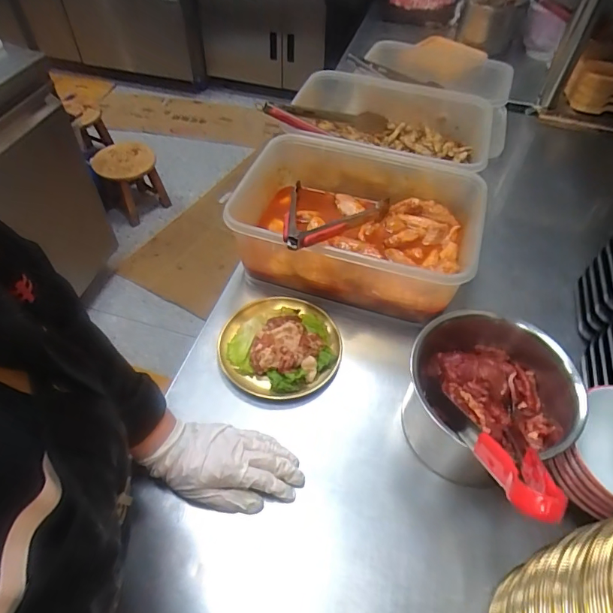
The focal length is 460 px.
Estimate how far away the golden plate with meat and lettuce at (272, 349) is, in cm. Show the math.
Opposite edges: (217, 348), (342, 348)
Physical span ≈ 17.3 cm
Span in the image = 342 - 217 = 125 px
Depth = focal length × physical span / span in the image = 460 × 17.3 / 125 = 63.7 cm
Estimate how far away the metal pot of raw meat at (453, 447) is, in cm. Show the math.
Opposite edges: (402, 404), (588, 404)
Physical span ≈ 21.5 cm
Span in the image = 588 - 402 = 186 px
Depth = focal length × physical span / span in the image = 460 × 21.5 / 186 = 53.2 cm
